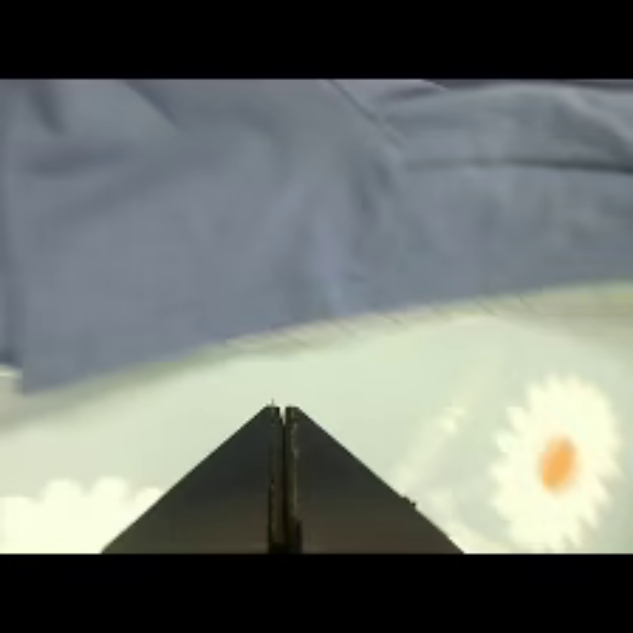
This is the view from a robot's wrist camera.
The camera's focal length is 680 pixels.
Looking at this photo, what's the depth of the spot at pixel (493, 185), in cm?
40.8 centimetres.

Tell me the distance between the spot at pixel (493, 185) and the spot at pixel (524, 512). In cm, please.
Looks like 21.3 centimetres.

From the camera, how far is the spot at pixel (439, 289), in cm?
Maybe 39.5 centimetres.

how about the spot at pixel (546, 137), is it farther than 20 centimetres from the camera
Yes.

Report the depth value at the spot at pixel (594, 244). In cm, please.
Estimated at 46.0 centimetres.

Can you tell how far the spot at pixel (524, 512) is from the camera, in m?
0.446 metres, roughly.

